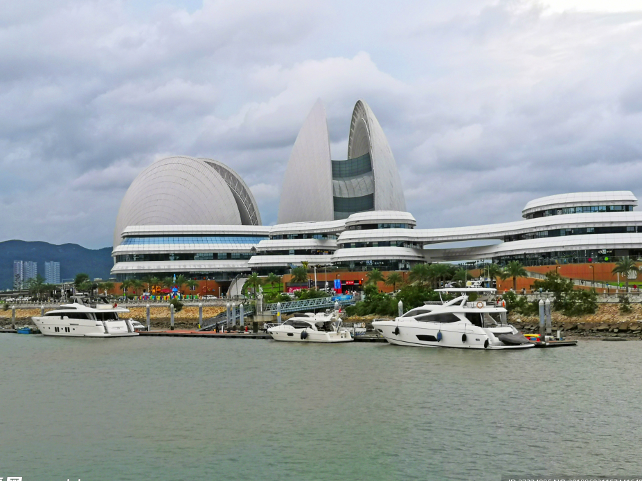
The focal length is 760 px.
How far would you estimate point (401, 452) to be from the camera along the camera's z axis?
3245 cm

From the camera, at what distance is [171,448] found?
3379 centimetres

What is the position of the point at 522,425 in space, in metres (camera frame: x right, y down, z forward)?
(9.60, 8.85, 36.72)

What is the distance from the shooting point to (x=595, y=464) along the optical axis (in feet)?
99.5

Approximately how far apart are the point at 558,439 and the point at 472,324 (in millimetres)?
30487

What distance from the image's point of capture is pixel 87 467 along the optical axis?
31172 millimetres

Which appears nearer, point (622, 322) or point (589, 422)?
point (589, 422)

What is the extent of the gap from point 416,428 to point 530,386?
13.0 m

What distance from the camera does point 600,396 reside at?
43.2 m

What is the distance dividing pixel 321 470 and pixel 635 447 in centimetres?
1343

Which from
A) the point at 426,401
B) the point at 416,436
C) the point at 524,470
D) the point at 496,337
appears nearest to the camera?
the point at 524,470

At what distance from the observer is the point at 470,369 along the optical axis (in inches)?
2107

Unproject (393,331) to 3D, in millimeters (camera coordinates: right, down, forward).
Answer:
(6458, 8131, 68203)

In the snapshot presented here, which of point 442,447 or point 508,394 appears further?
point 508,394

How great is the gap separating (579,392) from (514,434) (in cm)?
1111

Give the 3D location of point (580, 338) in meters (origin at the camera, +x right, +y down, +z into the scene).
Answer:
(24.79, 9.35, 73.71)

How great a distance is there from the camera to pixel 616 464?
99.3ft

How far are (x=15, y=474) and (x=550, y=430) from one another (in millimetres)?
23487

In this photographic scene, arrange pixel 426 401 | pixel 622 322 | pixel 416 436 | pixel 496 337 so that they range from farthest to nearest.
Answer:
pixel 622 322, pixel 496 337, pixel 426 401, pixel 416 436

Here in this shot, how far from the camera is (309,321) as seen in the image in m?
77.8

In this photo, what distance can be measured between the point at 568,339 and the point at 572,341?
508 centimetres

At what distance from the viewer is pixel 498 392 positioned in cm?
4501
